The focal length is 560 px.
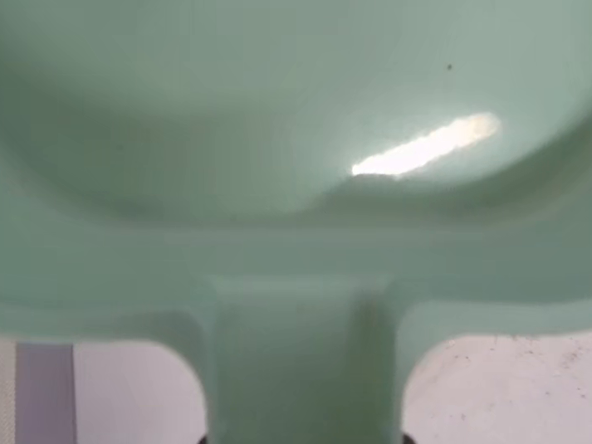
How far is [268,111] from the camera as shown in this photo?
0.099 m

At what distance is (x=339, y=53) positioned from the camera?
3.73 inches

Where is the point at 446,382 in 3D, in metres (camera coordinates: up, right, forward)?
(-0.103, 0.107, 0.409)

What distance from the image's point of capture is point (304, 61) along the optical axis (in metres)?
0.096

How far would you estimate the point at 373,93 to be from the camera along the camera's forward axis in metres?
0.097

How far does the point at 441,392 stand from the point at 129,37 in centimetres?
36.8

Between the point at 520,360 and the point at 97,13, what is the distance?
1.209ft

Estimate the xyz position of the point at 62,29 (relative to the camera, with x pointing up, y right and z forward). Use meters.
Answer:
(0.031, -0.040, 0.095)

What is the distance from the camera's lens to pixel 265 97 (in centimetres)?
9.8

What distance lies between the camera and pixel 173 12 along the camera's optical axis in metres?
0.094

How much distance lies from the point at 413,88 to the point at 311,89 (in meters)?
0.018

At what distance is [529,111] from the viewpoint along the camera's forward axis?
0.315ft

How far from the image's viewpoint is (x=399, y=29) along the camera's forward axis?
9.3 cm

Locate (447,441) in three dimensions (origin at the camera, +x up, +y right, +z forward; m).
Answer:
(-0.138, 0.105, 0.404)

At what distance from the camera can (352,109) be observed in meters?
0.098
